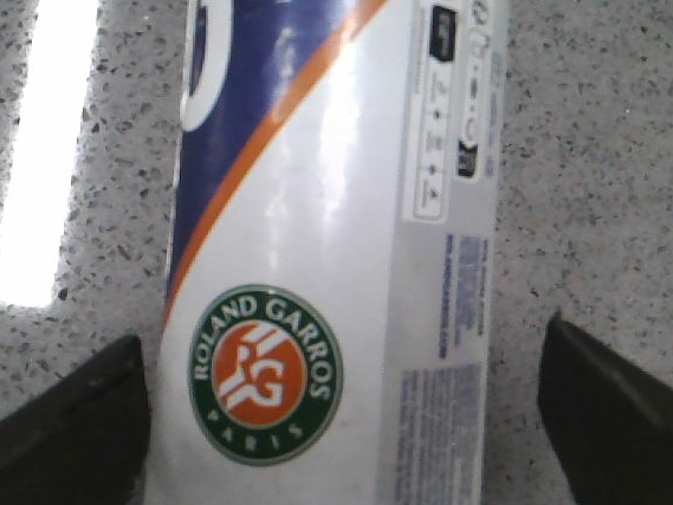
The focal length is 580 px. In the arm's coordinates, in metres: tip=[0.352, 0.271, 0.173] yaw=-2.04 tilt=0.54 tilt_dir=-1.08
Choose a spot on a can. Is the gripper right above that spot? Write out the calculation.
Can: at (322, 364)
Where the gripper would land: (344, 370)
Error right in the image ≈ -0.014 m
Error up in the image ≈ 0.008 m
Image right, in the arm's axes = (cos(yaw), sin(yaw)) = (cos(-2.04), sin(-2.04)) = (-0.452, -0.892)
Image up, in the arm's axes = (-sin(yaw), cos(yaw)) = (0.892, -0.452)
Move = error right × image right + error up × image up = -0.014 × (-0.452, -0.892) + 0.008 × (0.892, -0.452) = (0.013, 0.009) m
Goal = tip + move = (0.352, 0.271) + (0.013, 0.009) = (0.365, 0.280) m
Length of the move = √(0.013² + 0.009²) = 0.016 m
Lined up (within 0.02 m)? 0.016 < 0.02, so yes
